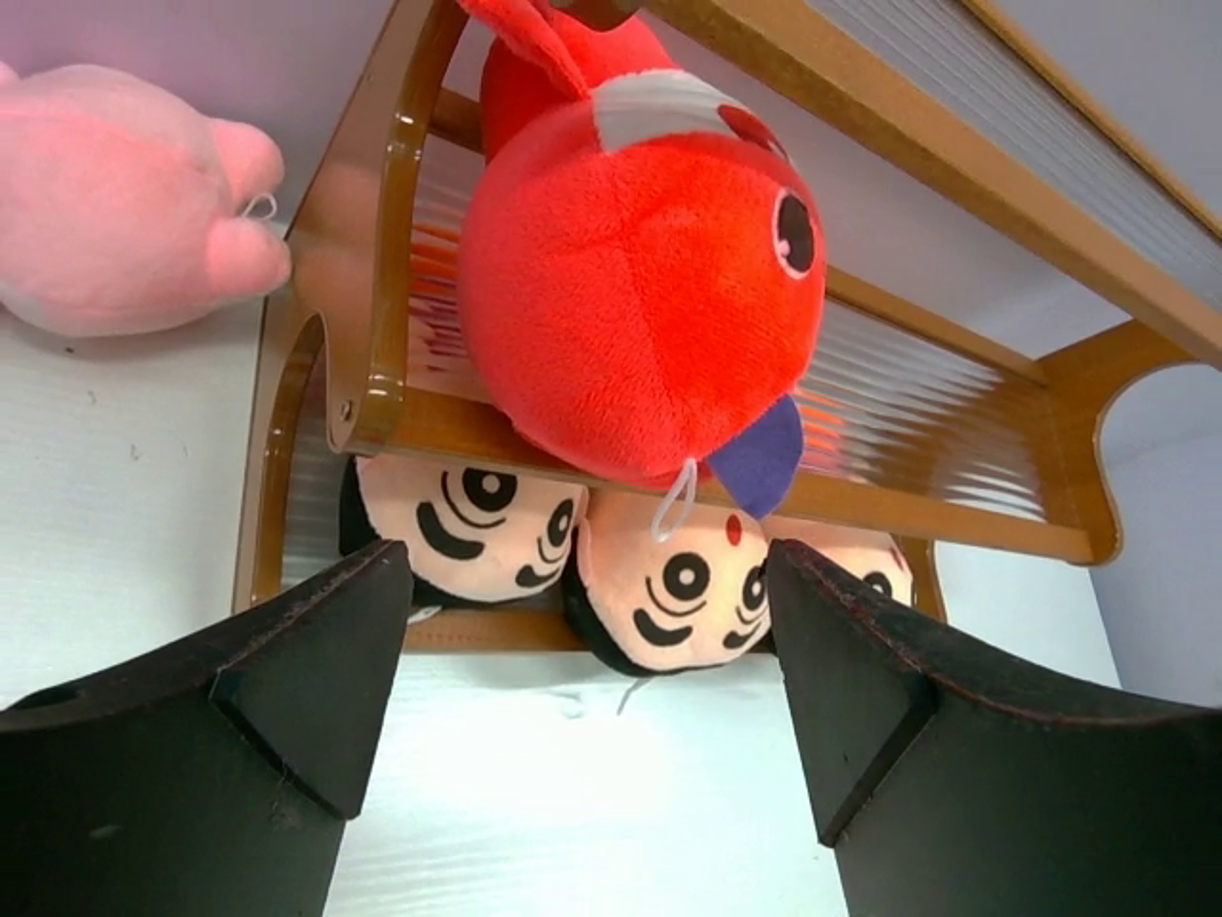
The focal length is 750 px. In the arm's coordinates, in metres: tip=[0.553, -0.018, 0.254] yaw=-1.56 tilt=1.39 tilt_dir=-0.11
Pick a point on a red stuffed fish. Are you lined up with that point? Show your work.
Red stuffed fish: at (642, 266)
Where the gripper would land if lowered vertically: (294, 707)
Error right in the picture ≈ 0.006 m
Error up in the picture ≈ 0.067 m
Picture right, in the arm's axes = (cos(yaw), sin(yaw)) = (cos(-1.56), sin(-1.56)) = (0.011, -1.000)
Picture up, in the arm's axes = (-sin(yaw), cos(yaw)) = (1.000, 0.011)
Move = error right × picture right + error up × picture up = 0.006 × (0.011, -1.000) + 0.067 × (1.000, 0.011) = (0.067, -0.005) m
Target = tip + move = (0.553, -0.018) + (0.067, -0.005) = (0.620, -0.023) m
Length of the move = √(0.067² + (-0.005)²) = 0.067 m
Lined up (within 0.02 m)? 0.067 ≥ 0.02, so no
